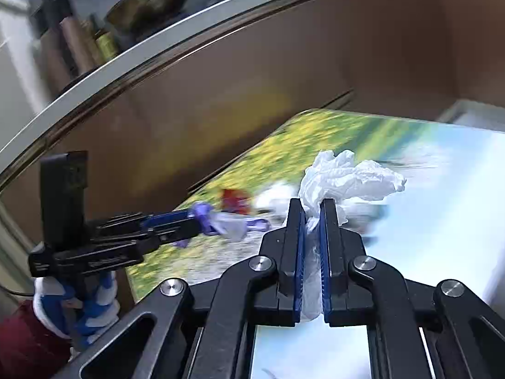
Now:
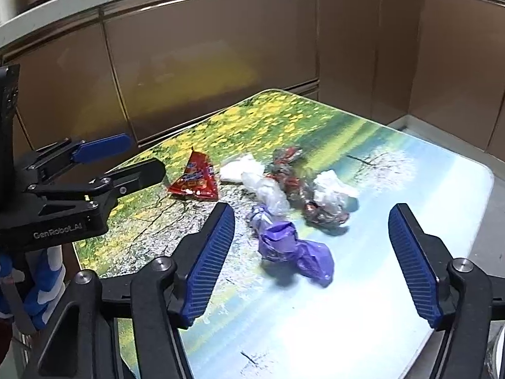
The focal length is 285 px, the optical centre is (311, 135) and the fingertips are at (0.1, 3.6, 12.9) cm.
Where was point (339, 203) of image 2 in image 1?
[363, 213]
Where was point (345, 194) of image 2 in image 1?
[368, 203]
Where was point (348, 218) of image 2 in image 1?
[374, 229]
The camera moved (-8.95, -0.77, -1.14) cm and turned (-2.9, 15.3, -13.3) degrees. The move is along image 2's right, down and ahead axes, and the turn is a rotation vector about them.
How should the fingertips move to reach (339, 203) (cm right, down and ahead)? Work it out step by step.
In image 1: (363, 213)
Lens distortion: small
With the camera's turn undone = (363, 213) rotated by (2.9, -15.3, 13.3) degrees = (269, 198)
Shift in x = 269 − 339 = -70 px
Pixels from centre = 269 − 311 = -42 px
Depth = (focal length × move right − pixels from centre × move ahead) / shift = (285 × (-8.95) − (-42) × (-1.14)) / (-70) = (-2550.75 − 47.88) / (-70) = -2598.63 / (-70) = 37.1 cm
Right of the camera ≈ 3.7 cm
Down from the camera ≈ 9.2 cm
From the fingertips = (right, down, depth) − fingertips = (3.7, 9.2, 37.1) − (0.1, 3.6, 12.9) = (3.6, 5.6, 24.2) cm
Between the fingers? no
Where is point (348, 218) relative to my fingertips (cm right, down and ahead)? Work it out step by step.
In image 1: (374, 229)
Lens distortion: small
With the camera's turn undone = (374, 229) rotated by (2.9, -15.3, 13.3) degrees = (276, 215)
Shift in x = 276 − 348 = -72 px
Pixels from centre = 276 − 311 = -35 px
Depth = (focal length × move right − pixels from centre × move ahead) / shift = (285 × (-8.95) − (-35) × (-1.14)) / (-72) = (-2550.75 − 39.9) / (-72) = -2590.65 / (-72) = 36.0 cm
Right of the camera ≈ 4.8 cm
Down from the camera ≈ 11.0 cm
From the fingertips = (right, down, depth) − fingertips = (4.8, 11.0, 36.0) − (0.1, 3.6, 12.9) = (4.7, 7.4, 23.1) cm
Between the fingers? no
